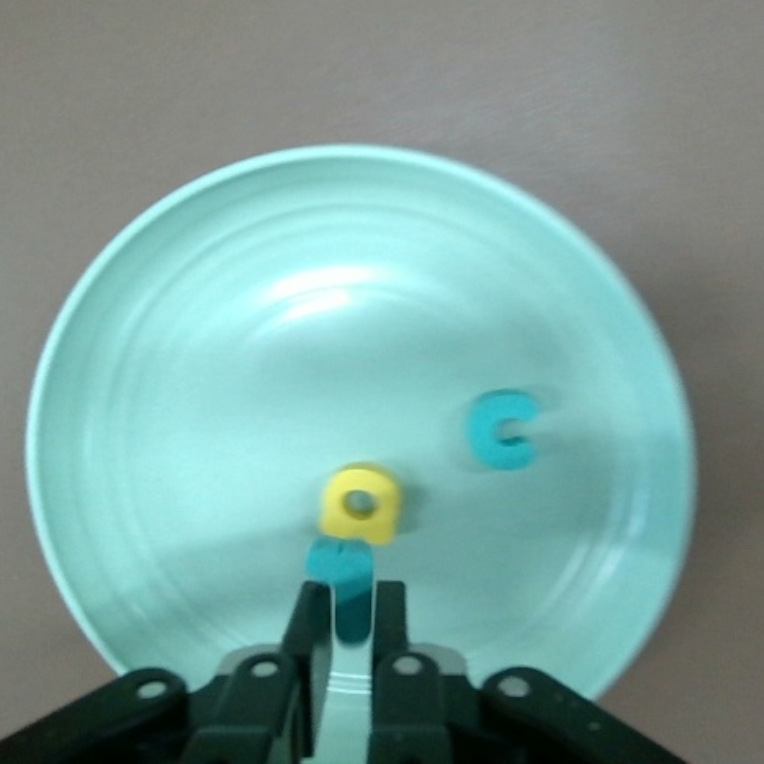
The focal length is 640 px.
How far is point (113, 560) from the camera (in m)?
0.209
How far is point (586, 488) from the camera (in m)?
0.200
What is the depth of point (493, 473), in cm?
20.4
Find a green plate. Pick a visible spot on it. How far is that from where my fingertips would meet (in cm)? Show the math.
Where the fingertips would meet: at (351, 618), depth ≈ 16.4 cm
Green plate: at (308, 314), depth ≈ 20.0 cm
Forward = object depth − fingertip depth = 20.0 − 16.4 = 3.6 cm
Right of the fingertips ≈ -1.6 cm
Down from the fingertips ≈ -8.2 cm
Total distance = √(forward² + right² + down²) = √(3.6² + (-1.6)² + (-8.2)²) = 9.1 cm
